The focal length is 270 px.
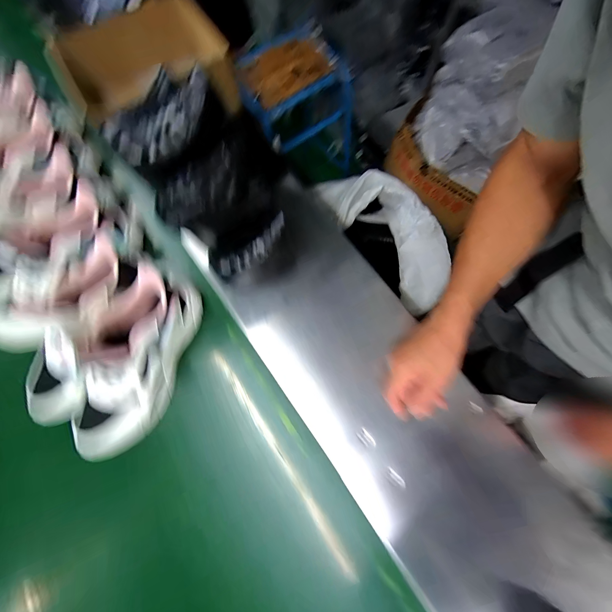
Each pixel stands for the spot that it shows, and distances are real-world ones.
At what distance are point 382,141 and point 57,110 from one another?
1135 mm

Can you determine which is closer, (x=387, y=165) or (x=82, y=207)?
(x=82, y=207)

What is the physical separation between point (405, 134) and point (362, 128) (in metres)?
0.33

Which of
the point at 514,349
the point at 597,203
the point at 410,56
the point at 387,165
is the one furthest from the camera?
the point at 410,56

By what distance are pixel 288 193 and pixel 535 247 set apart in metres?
0.39

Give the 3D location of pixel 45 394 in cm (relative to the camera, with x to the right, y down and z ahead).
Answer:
(-36.7, 12.5, 38.4)

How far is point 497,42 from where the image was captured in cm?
65.9

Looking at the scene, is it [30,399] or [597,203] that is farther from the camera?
[30,399]

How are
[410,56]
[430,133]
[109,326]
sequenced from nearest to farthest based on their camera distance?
[109,326] < [430,133] < [410,56]

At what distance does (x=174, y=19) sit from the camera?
60.6 cm

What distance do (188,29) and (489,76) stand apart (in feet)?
2.42

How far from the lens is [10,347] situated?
1.111ft

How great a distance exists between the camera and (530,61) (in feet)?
2.07

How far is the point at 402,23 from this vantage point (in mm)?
1145

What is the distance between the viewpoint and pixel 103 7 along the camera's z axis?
56.2cm

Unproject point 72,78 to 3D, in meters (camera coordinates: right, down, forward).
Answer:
(-0.471, -0.458, 0.547)

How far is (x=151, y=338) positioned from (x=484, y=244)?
0.45 metres

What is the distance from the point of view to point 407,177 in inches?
38.89

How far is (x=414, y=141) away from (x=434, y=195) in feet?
0.64

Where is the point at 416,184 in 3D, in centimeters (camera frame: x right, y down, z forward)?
(38.0, -41.8, 93.3)

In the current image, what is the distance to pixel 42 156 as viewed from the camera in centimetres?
48.0

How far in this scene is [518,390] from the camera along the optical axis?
0.61m

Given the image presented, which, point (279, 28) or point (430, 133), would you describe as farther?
point (279, 28)
